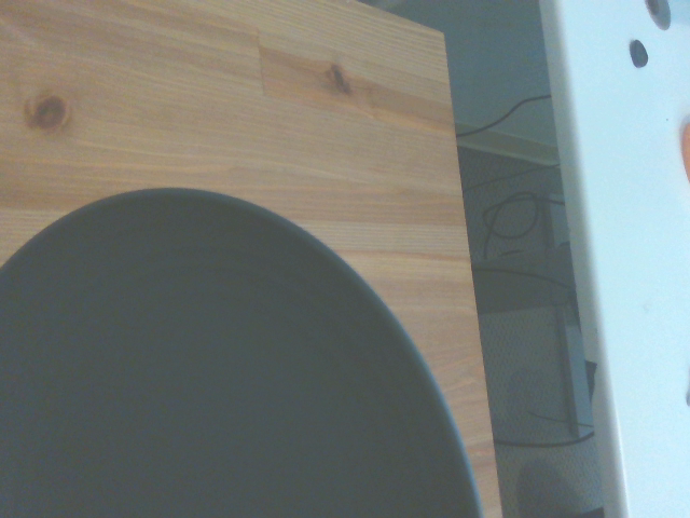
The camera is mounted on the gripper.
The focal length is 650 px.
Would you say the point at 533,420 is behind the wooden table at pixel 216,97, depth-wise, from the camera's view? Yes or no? Yes
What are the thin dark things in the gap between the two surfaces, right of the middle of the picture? They look like cables lying on or near the floor.
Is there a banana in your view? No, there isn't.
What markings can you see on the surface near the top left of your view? It has wood grain lines with a couple of dark brown knots.
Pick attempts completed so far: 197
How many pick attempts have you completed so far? 197 pick attempts
